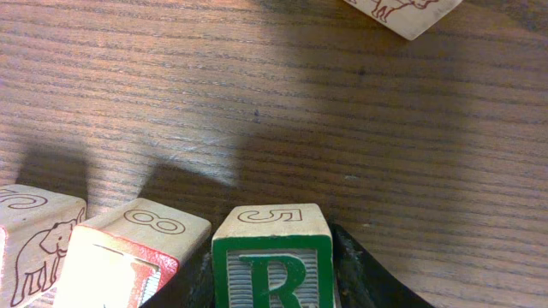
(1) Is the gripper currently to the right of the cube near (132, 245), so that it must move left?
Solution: yes
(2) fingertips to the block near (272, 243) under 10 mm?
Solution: no
